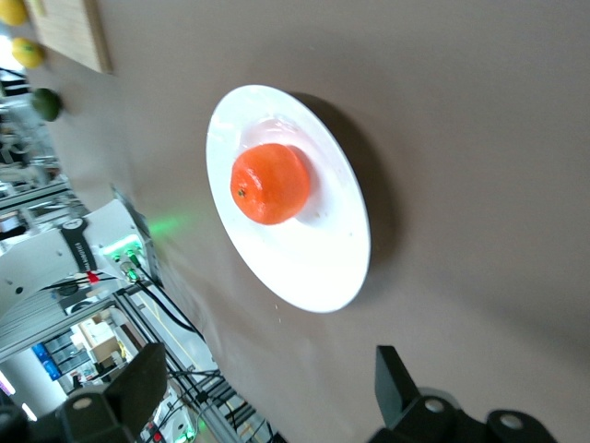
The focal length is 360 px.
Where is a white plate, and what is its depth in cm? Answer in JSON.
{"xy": [310, 258], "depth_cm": 35.4}
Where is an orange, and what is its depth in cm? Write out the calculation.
Pixel: (269, 186)
Endpoints: (257, 146), (282, 221)
Size in the image = sqrt((282 - 257)^2 + (221 - 146)^2) = 79 px
Real size ≈ 6.8 cm
Depth = focal length * real size / size in the image = 360 * 6.8 / 79 = 31.0 cm
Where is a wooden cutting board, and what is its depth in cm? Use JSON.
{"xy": [68, 27], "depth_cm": 62.8}
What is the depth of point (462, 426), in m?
0.100
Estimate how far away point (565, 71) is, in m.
0.167
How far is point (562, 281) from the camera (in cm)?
20.3
